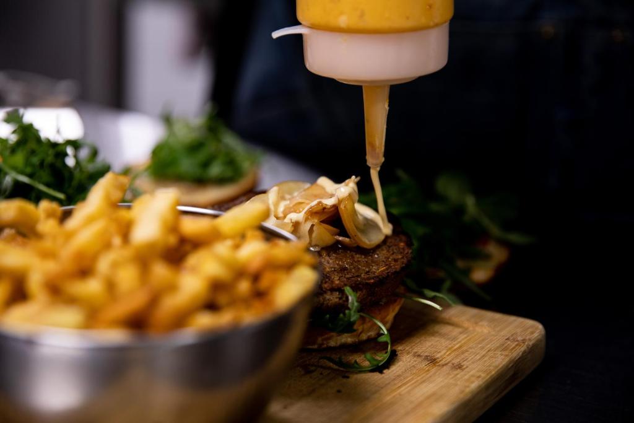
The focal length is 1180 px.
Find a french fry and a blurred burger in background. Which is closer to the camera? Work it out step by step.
French fry: at (99, 201), depth: about 50.6 cm
Blurred burger in background: at (200, 161), depth: about 99.9 cm
Depths: 50.6 < 99.9
Closer to the camera: french fry
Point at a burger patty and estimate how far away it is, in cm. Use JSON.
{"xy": [355, 267], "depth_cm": 60.3}
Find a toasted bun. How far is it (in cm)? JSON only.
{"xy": [201, 189], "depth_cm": 98.4}
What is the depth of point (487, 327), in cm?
64.4
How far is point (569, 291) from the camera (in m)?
0.733
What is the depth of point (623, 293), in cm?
73.1
